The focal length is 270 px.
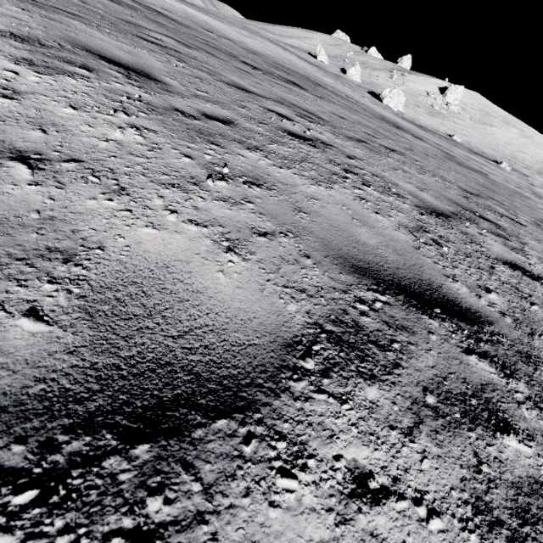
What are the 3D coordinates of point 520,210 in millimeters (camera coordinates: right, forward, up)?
(7717, 8414, 1880)

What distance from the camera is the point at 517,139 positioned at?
51781 millimetres

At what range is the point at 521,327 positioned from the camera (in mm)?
2006

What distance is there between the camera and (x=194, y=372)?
0.91 m

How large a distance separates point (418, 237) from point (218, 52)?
970 centimetres

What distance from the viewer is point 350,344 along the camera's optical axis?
123 centimetres

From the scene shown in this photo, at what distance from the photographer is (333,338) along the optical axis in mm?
1214

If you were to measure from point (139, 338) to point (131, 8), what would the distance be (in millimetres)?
12739

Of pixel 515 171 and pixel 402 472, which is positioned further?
pixel 515 171

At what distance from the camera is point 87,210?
129cm

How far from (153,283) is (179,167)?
1.10m

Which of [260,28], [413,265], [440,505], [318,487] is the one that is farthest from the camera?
[260,28]

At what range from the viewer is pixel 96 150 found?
1702mm

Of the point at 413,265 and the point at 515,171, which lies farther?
the point at 515,171

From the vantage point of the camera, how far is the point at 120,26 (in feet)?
18.3

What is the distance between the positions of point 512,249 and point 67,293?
4955 millimetres

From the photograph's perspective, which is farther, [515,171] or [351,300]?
[515,171]

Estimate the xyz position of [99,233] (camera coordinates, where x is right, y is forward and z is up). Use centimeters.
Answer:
(-77, 121, 17)

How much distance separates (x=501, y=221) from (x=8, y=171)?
7018 millimetres

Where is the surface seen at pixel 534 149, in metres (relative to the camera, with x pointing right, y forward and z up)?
(50.40, 51.94, 23.29)

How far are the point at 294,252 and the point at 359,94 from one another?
3135 centimetres

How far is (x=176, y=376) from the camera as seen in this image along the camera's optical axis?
0.88 metres

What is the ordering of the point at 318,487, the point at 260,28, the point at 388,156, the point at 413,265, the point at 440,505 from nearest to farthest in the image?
the point at 318,487 → the point at 440,505 → the point at 413,265 → the point at 388,156 → the point at 260,28
